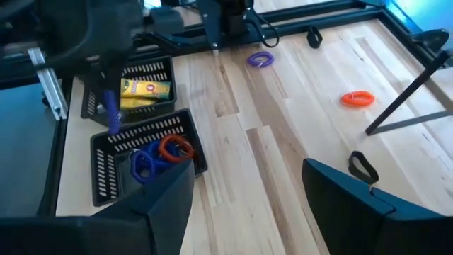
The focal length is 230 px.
Q: right or left: where does the yellow packet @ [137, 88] have to go to get to the orange coil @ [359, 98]?
[A] right [B] left
A: A
Q: So if the arm pushes the gripper 10 centimeters forward, do the fingertips end up past the orange coil or not?
[A] No [B] Yes
A: A
Q: Would going 70 centimeters forward leave the gripper's fingertips short of the yellow packet?
[A] No [B] Yes
A: A
